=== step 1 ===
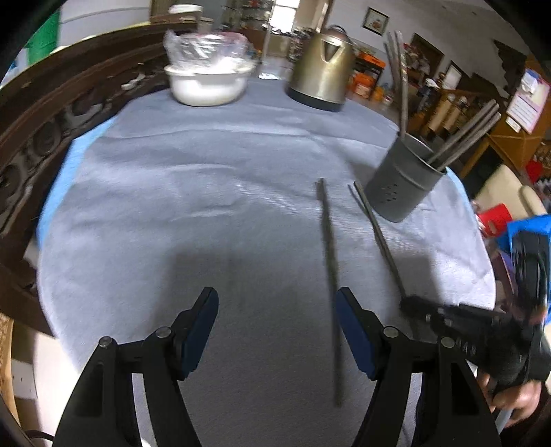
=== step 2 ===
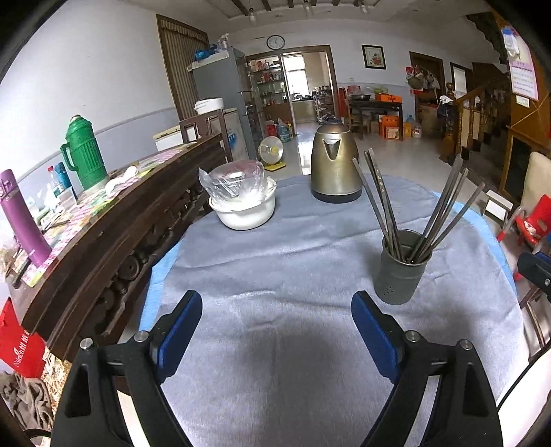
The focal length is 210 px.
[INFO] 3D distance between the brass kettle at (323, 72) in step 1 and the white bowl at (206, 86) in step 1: 262 millimeters
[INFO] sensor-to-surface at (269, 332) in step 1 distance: 154 millimeters
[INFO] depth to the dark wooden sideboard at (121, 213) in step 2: 377 millimeters
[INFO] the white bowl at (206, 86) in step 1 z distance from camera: 298 millimeters
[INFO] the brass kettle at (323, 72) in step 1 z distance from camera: 362 millimeters
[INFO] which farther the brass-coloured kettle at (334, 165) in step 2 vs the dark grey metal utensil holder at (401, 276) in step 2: The brass-coloured kettle
